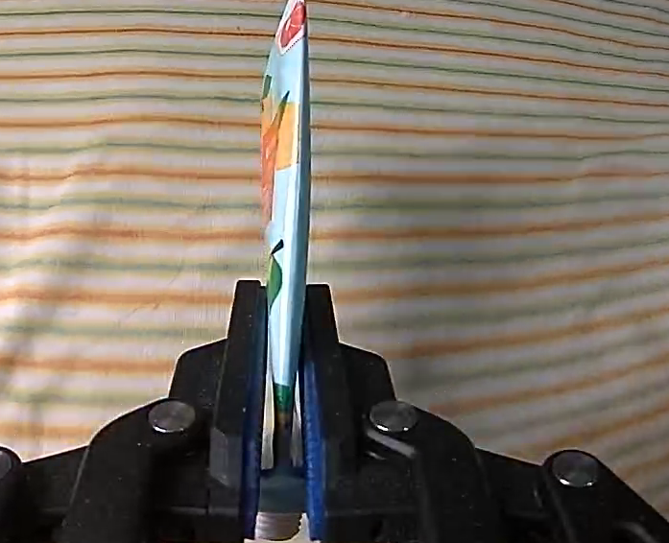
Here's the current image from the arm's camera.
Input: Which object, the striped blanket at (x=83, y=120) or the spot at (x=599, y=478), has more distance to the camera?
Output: The more distant is the striped blanket at (x=83, y=120).
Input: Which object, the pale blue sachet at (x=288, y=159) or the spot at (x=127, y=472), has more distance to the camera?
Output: The more distant is the pale blue sachet at (x=288, y=159).
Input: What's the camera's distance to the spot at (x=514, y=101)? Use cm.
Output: 20.7 cm or so.
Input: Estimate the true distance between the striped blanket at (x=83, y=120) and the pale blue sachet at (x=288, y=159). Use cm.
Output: Straight line: 9.7 cm.
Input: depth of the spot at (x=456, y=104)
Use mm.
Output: That's 200 mm.
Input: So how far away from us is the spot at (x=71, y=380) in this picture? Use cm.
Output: The depth is 14.5 cm.
